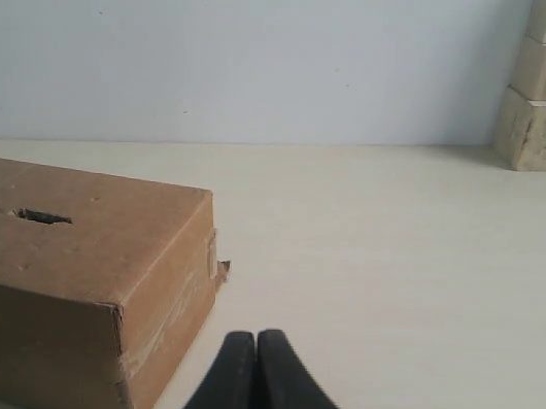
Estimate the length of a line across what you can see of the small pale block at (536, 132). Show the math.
Physical size ~ 8.2 cm
Opposite edges: (535, 170), (537, 102)
Apparent size = sqrt((537 - 535)**2 + (170 - 102)**2) = 68 px
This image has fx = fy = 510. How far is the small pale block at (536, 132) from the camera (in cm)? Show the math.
Depth = focal length * physical size / apparent size = 510 * 8.2 / 68 = 61.5 cm
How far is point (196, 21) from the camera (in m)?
0.604
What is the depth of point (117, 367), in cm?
27.3
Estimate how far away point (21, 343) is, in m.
0.290
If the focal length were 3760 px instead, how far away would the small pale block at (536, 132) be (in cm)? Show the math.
Depth = focal length * physical size / apparent size = 3760 * 8.2 / 68 = 453.4 cm
